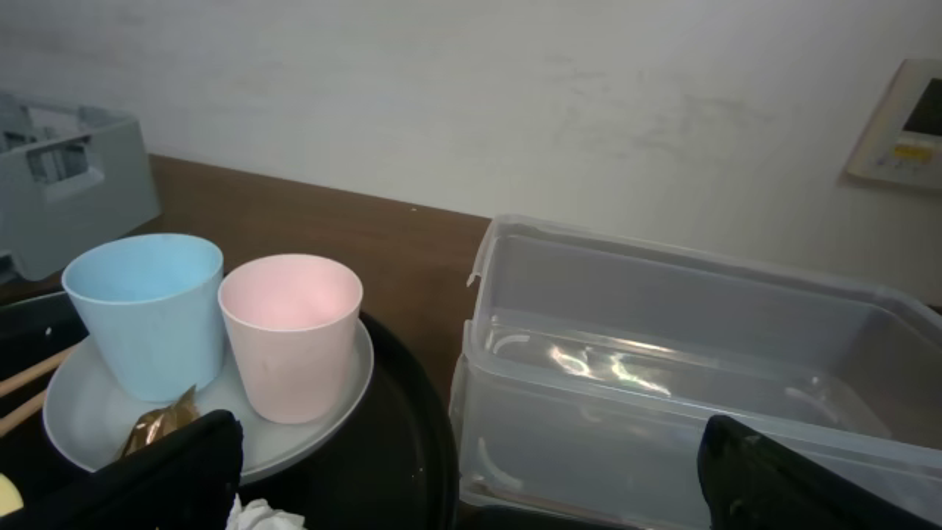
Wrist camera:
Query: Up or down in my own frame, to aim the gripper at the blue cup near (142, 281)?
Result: down
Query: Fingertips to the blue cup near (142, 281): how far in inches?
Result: ~11.0 inches
